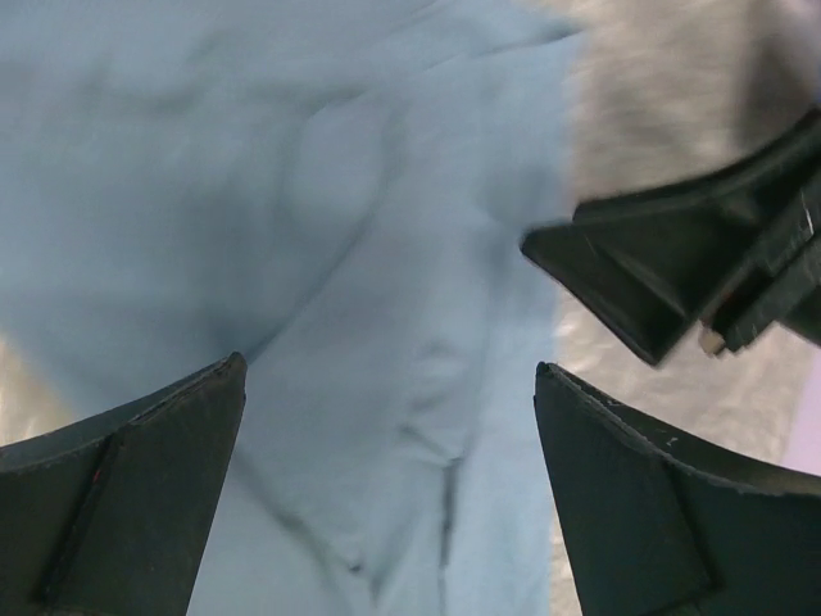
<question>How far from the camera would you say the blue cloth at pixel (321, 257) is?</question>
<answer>Somewhere near 24.6 cm.</answer>
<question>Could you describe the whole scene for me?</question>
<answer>A rumpled light blue cloth with soft folds is spread over a mottled grey-brown surface, filling most of the view. Two dark gripper fingers reach in from the bottom corners, and another dark, angular object comes in from the right. Pale pinkish-purple areas show at the right edge, and the image is rather blurry.</answer>
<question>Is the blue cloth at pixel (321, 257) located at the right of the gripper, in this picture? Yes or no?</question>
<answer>No</answer>
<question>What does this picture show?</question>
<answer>It shows a close, slightly blurry view of a wrinkled blue cloth on a mottled grey-brown surface, with dark gripper fingers at the bottom and a black angular object on the right.</answer>
